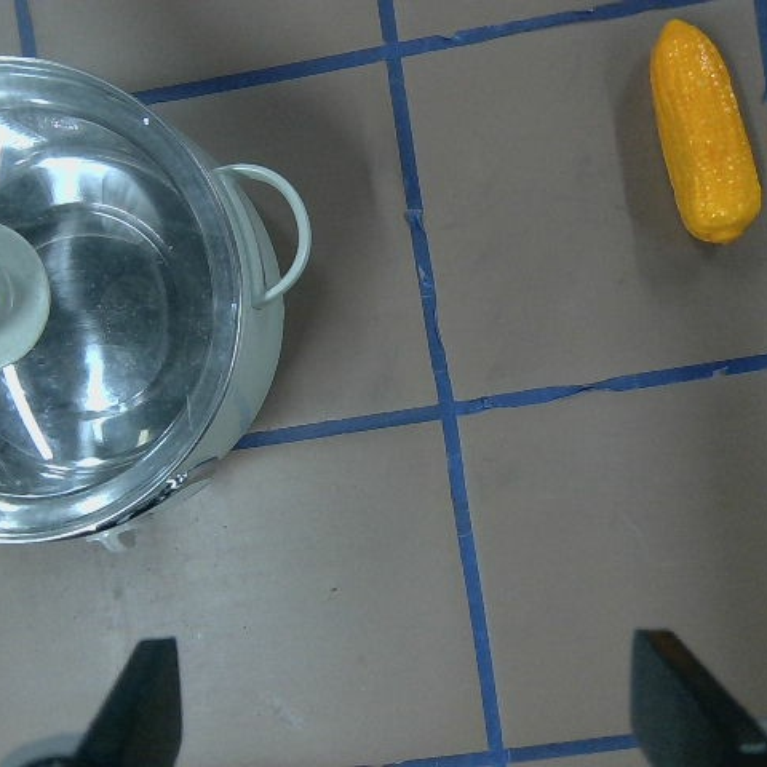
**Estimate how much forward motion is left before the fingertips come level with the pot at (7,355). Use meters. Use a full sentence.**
Along where the gripper points, the separation between its tips and the pot at (7,355) is 0.197 meters.

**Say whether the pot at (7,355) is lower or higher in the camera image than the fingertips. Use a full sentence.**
In the camera image, the pot at (7,355) appears higher than the fingertips.

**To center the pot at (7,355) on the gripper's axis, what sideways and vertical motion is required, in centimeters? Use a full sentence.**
The in-plane displacement from the gripper axis to the pot at (7,355) amounts to 17.3 centimeters to the left and 5.4 centimeters up.

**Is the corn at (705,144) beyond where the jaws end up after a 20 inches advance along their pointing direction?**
No.

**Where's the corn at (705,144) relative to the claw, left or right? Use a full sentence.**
To reach the corn at (705,144), the hand has to go right.

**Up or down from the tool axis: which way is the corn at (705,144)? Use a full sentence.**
For pointing at the corn at (705,144), the required vertical shift in the tool frame is up.

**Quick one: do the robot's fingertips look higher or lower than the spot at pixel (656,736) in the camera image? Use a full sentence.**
In the camera image, the robot's fingertips appear higher than the spot at pixel (656,736).

